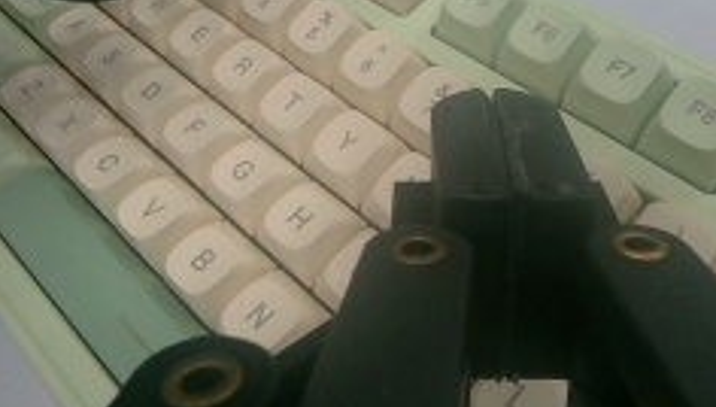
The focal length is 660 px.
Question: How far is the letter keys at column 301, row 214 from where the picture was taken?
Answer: about 14.0 cm

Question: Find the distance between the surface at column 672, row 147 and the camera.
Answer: about 12.3 cm

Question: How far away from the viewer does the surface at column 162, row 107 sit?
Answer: about 16.4 cm

